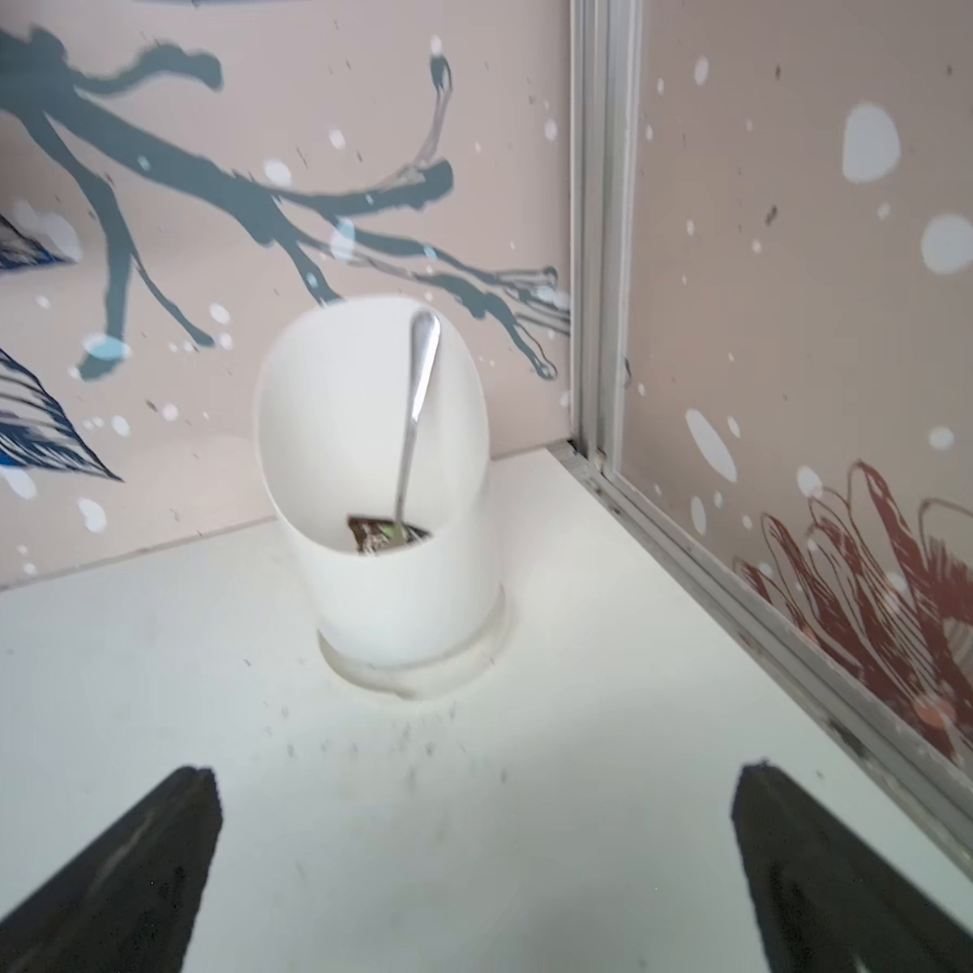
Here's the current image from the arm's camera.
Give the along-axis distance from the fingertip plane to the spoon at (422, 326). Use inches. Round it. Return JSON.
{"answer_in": 10}
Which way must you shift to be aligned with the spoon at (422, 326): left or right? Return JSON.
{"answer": "left"}
